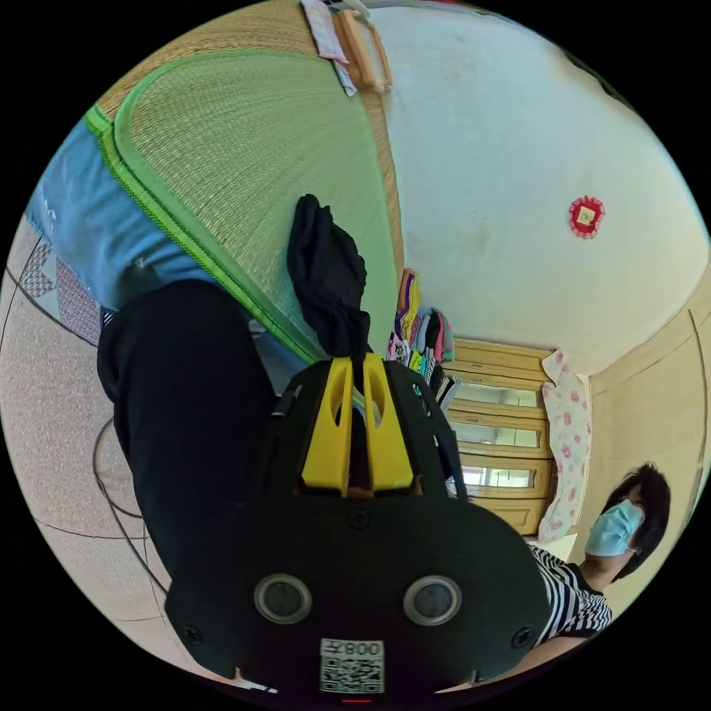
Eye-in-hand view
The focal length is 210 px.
Tell me the distance from the camera to the spot at <387, 328>. Use feet.
=> 5.4
Please compute the straight-line distance between the spot at <526, 260> and the spot at <489, 246>. Use feet.
=> 1.3
At what distance from the camera does the spot at <473, 241> appear (feet)?
=> 4.7
What's the depth of the spot at <489, 246> in this frame (feet)?
=> 4.7
Would you say the spot at <494, 358> sits under 5.1 feet away from the camera? Write 1 for yes and 0 for no.
=> 0
What is the true 3D distance from the spot at <468, 330> to the spot at <387, 328> (feet)?
=> 5.7
